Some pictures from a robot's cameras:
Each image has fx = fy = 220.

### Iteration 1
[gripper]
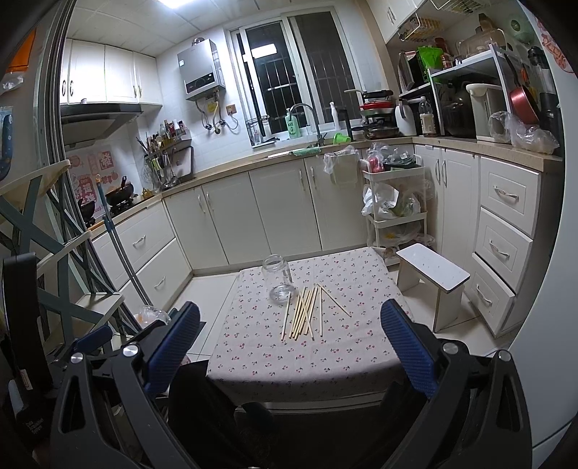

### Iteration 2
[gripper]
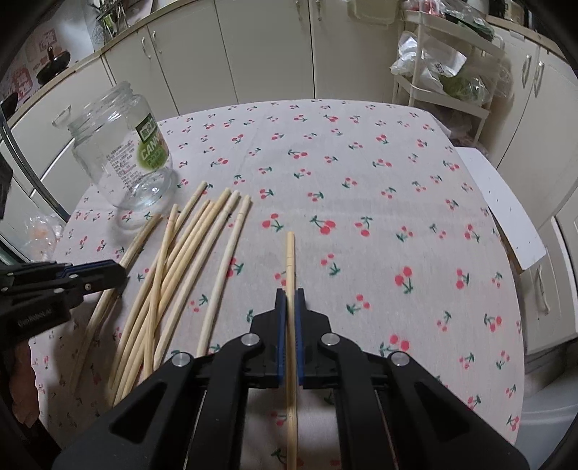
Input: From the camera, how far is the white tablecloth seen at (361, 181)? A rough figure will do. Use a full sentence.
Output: The scene depth at the white tablecloth seen at (361, 181) is 0.2 meters.
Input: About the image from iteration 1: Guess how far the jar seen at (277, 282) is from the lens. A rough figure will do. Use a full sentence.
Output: The picture puts the jar seen at (277, 282) at a depth of 0.7 meters.
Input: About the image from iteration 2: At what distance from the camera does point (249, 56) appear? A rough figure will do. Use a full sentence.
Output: The estimated depth of point (249, 56) from the camera is 0.7 meters.
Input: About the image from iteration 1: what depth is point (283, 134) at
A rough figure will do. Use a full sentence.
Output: The picture puts point (283, 134) at a depth of 1.9 meters.
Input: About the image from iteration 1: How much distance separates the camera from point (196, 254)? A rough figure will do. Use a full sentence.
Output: Seen from the camera, point (196, 254) lies at a depth of 1.7 meters.
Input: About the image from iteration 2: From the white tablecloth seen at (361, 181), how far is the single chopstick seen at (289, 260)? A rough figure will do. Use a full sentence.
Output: The vector from the white tablecloth seen at (361, 181) to the single chopstick seen at (289, 260) has a length of 0.1 meters.
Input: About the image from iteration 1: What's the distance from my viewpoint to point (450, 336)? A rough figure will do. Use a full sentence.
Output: The range from the camera to point (450, 336) is 0.7 meters.
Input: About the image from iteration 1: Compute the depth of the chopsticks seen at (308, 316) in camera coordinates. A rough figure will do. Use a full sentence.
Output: The chopsticks seen at (308, 316) appear at a camera distance of 0.6 meters.
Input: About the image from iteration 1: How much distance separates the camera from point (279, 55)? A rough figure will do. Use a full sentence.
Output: Looking through the camera, point (279, 55) is about 1.6 meters away.
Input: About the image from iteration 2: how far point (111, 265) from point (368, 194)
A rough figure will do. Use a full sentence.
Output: Going straight from point (111, 265) to point (368, 194) covers 0.2 meters.
